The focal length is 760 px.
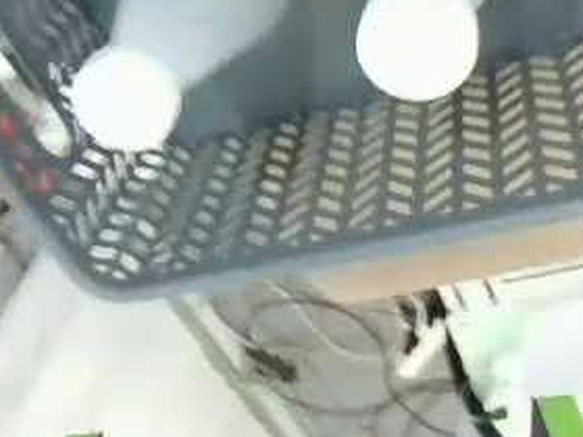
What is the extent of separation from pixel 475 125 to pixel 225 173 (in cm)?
13.6

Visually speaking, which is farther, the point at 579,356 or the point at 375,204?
the point at 579,356

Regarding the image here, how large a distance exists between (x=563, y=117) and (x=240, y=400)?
1865 mm

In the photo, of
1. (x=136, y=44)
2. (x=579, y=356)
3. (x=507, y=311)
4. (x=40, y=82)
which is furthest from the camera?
(x=507, y=311)

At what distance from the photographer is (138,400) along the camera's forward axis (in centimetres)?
167.1

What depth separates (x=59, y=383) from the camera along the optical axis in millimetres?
1463

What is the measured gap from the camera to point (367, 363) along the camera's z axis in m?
1.97

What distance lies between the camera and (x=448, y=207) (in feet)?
1.01

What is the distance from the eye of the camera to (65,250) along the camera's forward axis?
35.3 cm

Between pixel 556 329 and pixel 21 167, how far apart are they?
49.3 cm

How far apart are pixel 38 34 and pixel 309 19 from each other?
0.454ft

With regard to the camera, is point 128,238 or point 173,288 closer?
point 173,288

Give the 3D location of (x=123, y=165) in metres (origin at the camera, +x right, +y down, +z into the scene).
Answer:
(-0.092, -0.029, 0.407)

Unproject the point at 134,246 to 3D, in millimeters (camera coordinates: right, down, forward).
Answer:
(-80, 14, 379)

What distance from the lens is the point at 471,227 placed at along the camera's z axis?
0.30 meters

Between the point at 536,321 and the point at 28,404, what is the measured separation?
1052 millimetres

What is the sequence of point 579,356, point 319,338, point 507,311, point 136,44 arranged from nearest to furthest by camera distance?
point 136,44
point 579,356
point 507,311
point 319,338

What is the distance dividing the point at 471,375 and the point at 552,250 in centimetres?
31.4

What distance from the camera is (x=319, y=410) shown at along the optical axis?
6.994 ft

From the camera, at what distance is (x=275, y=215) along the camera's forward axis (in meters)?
0.36

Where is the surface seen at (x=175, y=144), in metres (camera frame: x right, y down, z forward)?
(-0.069, -0.044, 0.445)

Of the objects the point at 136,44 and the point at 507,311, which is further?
the point at 507,311

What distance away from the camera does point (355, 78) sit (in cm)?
39.9
